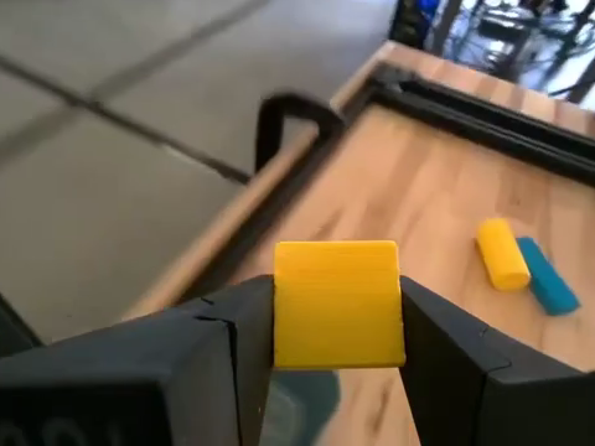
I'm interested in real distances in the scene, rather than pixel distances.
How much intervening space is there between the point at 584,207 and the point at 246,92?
182.2 centimetres

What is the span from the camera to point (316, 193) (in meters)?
0.408

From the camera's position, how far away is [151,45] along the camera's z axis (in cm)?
227.2

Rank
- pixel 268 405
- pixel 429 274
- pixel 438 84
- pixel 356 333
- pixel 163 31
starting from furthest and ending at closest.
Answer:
1. pixel 163 31
2. pixel 438 84
3. pixel 429 274
4. pixel 268 405
5. pixel 356 333

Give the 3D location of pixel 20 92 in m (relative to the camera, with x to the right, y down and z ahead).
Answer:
(-1.300, -0.614, 1.860)

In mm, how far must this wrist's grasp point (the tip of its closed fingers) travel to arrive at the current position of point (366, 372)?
207

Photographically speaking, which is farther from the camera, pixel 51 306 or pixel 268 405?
pixel 51 306

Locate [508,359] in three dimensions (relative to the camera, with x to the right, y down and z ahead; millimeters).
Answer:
(33, 21, 62)

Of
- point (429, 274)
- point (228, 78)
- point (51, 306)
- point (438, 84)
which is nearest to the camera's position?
point (429, 274)

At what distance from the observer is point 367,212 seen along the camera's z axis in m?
0.399

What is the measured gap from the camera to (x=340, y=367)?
9.0 cm

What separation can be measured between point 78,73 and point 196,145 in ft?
2.750

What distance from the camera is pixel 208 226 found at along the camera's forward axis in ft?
4.732

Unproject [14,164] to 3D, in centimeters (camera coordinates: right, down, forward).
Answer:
(-111.2, -23.1, 155.4)

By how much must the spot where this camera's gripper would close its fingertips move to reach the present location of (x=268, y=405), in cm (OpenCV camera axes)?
(-2.8, 10.1, 15.4)

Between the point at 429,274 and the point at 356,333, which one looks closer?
the point at 356,333

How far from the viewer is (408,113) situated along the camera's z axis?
20.39 inches

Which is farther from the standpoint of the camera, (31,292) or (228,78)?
(228,78)

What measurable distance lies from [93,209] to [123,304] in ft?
1.395

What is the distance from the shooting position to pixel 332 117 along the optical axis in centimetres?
43.9

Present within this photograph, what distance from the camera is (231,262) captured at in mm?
330

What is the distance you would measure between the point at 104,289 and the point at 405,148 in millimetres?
1097

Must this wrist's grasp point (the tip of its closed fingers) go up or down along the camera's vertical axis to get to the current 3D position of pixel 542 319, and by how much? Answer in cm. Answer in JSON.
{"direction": "down", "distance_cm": 6.1}

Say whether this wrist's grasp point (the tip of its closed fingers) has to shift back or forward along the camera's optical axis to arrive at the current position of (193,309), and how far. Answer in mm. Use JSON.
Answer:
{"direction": "back", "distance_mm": 36}

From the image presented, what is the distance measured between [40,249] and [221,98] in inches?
42.73

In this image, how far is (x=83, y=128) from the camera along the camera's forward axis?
1.737 metres

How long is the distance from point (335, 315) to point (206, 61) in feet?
7.742
